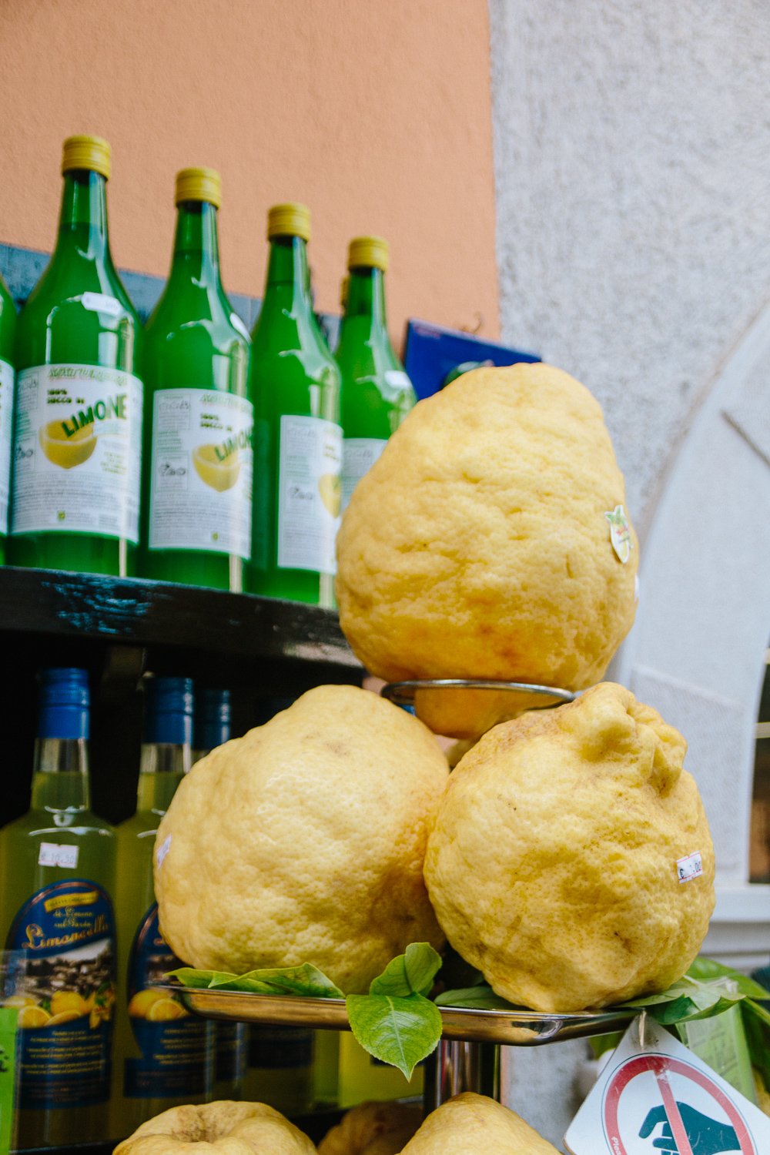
What depth would a depth sensor at the camera report for point (x=47, y=616)?
Roughly 85.7 centimetres
The blue bottle cap at (x=169, y=711) is how far from the camera?
Roughly 98.3 centimetres
Has the giant yellow lemon at (x=490, y=538) got more than 34 centimetres of space between it and the camera? (Y/N)
Y
depth of the metal tray at (x=451, y=1016)
Roughly 74.5 centimetres
Could you work out the distance between the metal tray at (x=451, y=1016) and the limoncello bottle at (x=145, y=952)?
Roughly 30.0 centimetres
What's the distance to point (x=235, y=528) from the camera position?
Roughly 98.9 centimetres
